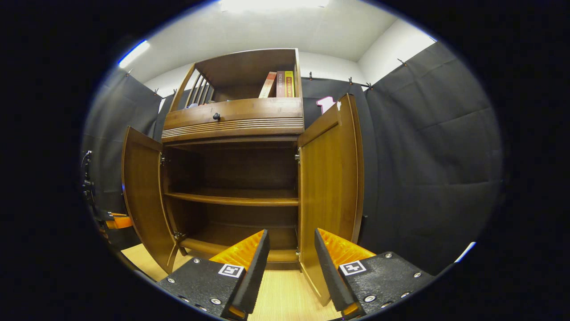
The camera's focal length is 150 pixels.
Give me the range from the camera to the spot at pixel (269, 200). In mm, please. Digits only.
446
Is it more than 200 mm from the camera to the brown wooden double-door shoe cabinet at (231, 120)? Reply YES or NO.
YES.
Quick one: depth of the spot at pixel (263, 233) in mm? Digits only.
131
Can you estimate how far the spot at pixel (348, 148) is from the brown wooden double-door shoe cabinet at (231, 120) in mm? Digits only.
392
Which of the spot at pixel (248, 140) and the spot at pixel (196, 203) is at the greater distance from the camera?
spot at pixel (196, 203)
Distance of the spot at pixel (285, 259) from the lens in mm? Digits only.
450
